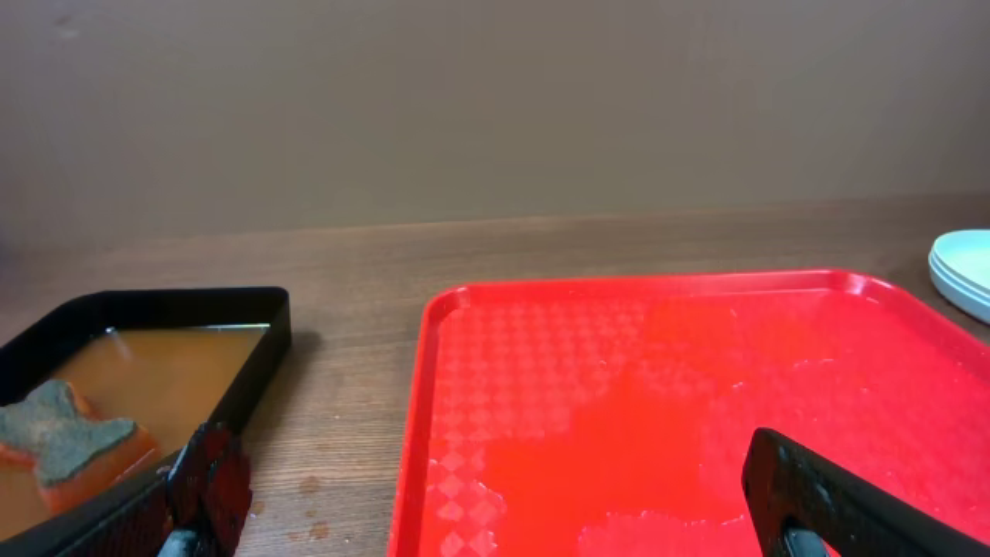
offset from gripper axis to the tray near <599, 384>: Right: 7.2 cm, down: 14.9 cm
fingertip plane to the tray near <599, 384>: 21.4 cm
